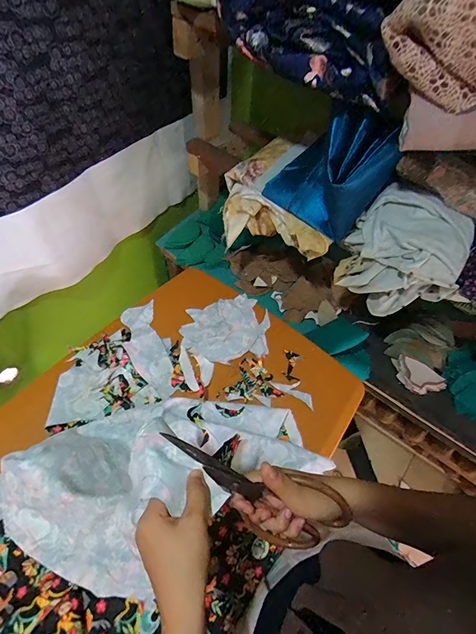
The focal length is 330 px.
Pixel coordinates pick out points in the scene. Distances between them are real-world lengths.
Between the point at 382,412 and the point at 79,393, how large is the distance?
2.439 ft

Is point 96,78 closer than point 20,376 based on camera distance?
Yes

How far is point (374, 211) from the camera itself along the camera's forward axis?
57.3cm

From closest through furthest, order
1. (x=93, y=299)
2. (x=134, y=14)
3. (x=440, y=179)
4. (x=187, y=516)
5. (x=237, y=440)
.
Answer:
(x=187, y=516), (x=237, y=440), (x=440, y=179), (x=134, y=14), (x=93, y=299)

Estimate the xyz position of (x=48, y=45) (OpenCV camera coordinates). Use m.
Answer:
(-0.303, -0.434, 0.530)

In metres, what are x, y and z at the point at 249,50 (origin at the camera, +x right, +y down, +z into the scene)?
(0.017, -0.390, 0.485)

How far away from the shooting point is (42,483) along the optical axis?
16.45 inches

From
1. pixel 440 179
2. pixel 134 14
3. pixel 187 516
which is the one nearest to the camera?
pixel 187 516

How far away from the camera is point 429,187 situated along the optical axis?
0.540 metres

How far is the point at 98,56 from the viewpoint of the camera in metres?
0.600

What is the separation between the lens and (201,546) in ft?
0.924

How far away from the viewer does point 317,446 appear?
600 millimetres

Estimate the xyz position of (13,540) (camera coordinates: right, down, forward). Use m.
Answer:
(-0.300, 0.299, 0.443)

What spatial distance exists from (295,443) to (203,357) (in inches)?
8.90

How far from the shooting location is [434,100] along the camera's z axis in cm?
40.8

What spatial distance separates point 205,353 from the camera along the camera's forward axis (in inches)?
25.49

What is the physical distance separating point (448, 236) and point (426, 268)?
0.196ft

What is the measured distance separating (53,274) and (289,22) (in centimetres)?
65.1

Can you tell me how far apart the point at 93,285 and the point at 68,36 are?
600 mm

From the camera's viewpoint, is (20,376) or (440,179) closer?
(440,179)

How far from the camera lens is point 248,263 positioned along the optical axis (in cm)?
89.2

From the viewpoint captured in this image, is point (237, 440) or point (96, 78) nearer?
point (237, 440)

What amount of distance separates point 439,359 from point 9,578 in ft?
2.751
